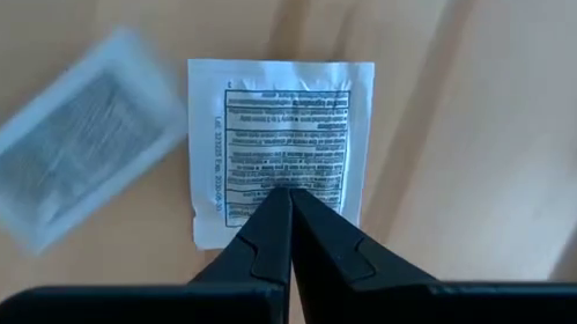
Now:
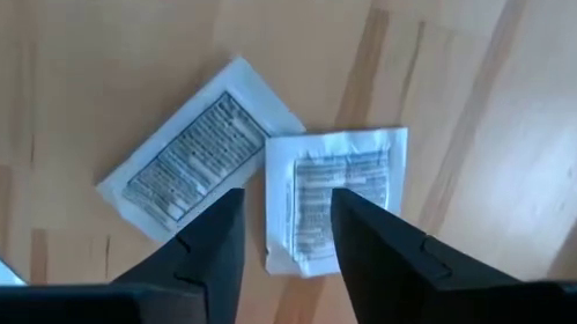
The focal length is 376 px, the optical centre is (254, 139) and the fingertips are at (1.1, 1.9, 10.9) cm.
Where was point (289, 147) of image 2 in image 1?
[217, 73]
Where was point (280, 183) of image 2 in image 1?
[207, 122]
